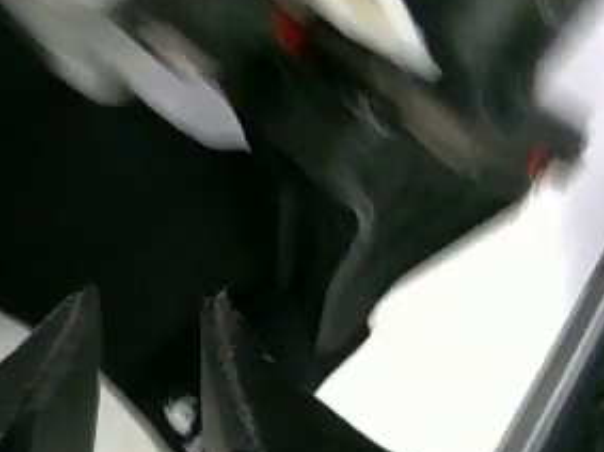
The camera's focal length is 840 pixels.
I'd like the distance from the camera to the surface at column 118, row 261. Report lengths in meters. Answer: roughly 0.241 meters
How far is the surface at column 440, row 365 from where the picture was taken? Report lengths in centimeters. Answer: roughly 36.3 centimeters
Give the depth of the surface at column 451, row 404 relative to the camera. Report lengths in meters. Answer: roughly 0.367 meters
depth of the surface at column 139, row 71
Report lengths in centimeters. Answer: roughly 25.4 centimeters
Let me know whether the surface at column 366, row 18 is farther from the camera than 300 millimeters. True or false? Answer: false
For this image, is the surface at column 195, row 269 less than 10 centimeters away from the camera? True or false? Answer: false
